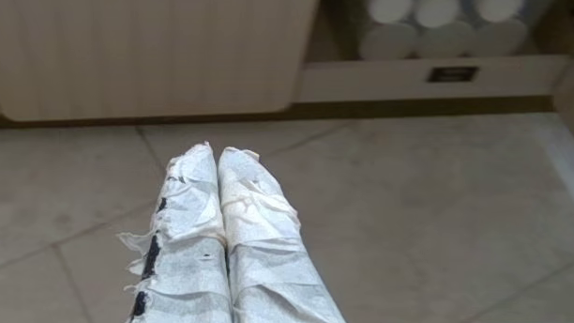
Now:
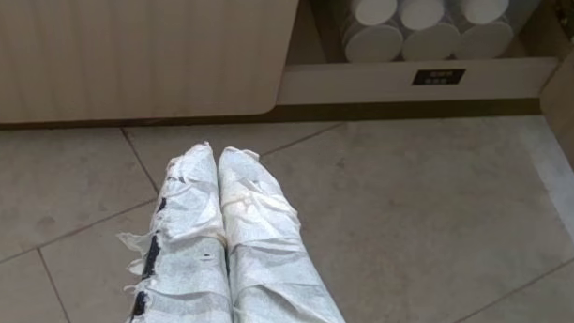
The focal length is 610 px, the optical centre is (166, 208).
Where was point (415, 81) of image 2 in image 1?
[430, 78]
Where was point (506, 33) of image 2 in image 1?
[519, 30]
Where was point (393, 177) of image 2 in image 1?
[407, 174]
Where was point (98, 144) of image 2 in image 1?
[113, 142]
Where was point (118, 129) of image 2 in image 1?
[133, 127]
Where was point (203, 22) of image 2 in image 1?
[222, 19]
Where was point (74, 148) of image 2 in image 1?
[89, 146]
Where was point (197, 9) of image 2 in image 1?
[216, 7]
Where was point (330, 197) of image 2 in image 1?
[345, 194]
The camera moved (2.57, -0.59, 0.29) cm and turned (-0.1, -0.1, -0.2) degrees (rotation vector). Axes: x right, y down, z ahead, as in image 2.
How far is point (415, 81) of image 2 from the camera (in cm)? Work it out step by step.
In image 1: (430, 78)
Lens distortion: small
Without the rotation = (430, 78) rotated by (0.1, 0.1, 0.2) degrees = (432, 78)
Parallax in x = 432 - 415 = 17 px
Pixels from centre = 432 - 166 = 266 px
Depth = (focal length · move right - pixels from centre · move ahead) / parallax = (610 · 2.57 - 266 · 0.29) / 17 = (1567.7 - 77.14) / 17 = 1490.56 / 17 = 87.7 cm
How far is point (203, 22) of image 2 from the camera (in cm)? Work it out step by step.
In image 1: (222, 19)
Lens distortion: small
Without the rotation = (222, 19) rotated by (0.1, 0.1, 0.2) degrees = (224, 18)
Parallax in x = 224 - 203 = 21 px
Pixels from centre = 224 - 166 = 58 px
Depth = (focal length · move right - pixels from centre · move ahead) / parallax = (610 · 2.57 - 58 · 0.29) / 21 = (1567.7 - 16.82) / 21 = 1550.88 / 21 = 73.9 cm
